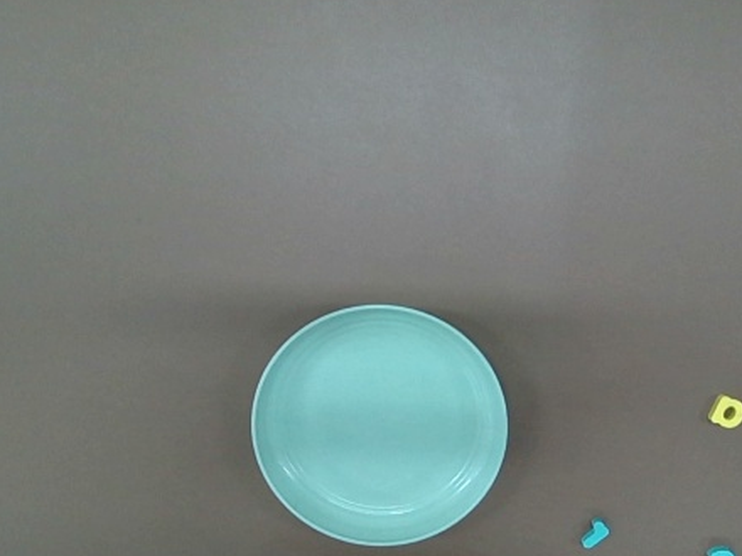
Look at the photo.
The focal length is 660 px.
Would a ruler show the round mint-green plate as wider than 100 millimetres?
Yes.
Please tell me the depth of the round mint-green plate as seen from the camera. Answer in mm.
524 millimetres.
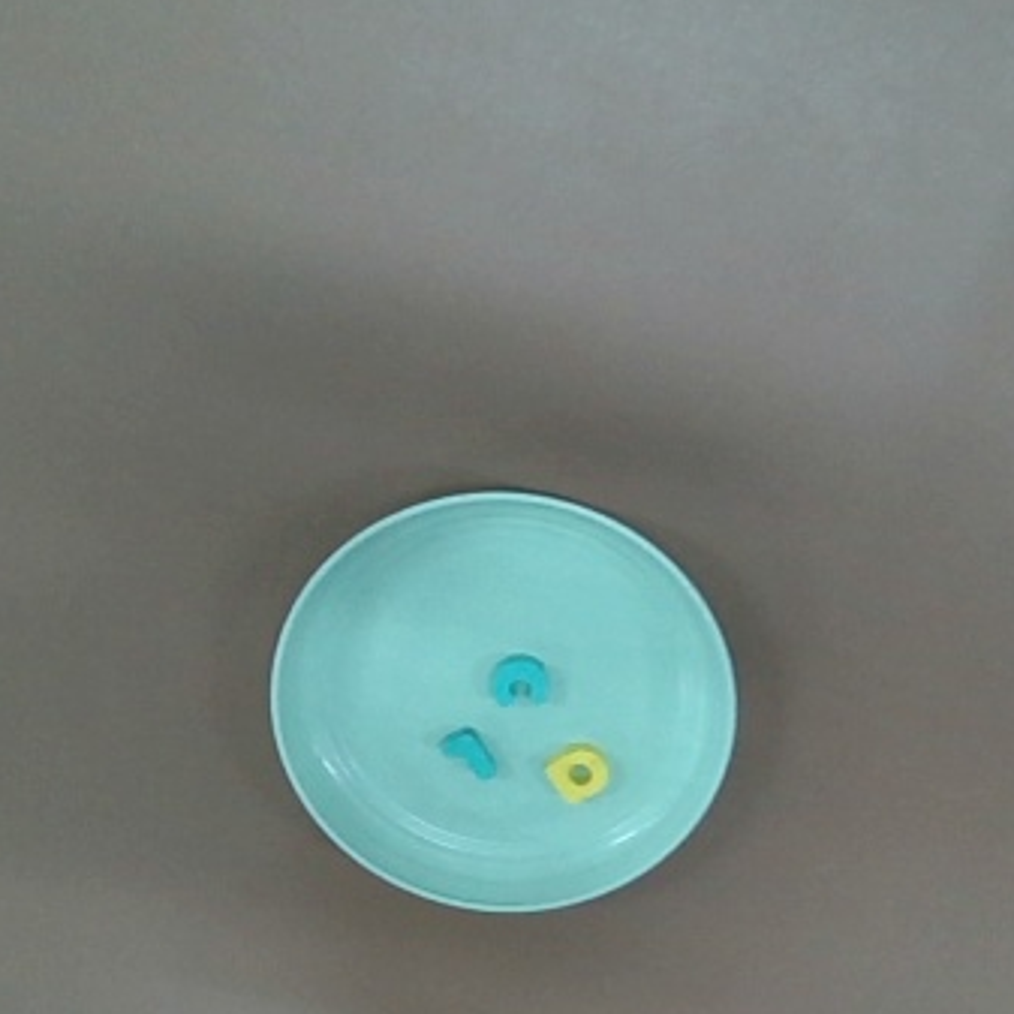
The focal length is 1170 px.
Please tell me the depth of the round mint-green plate as seen from the camera. Answer in mm.
498 millimetres.
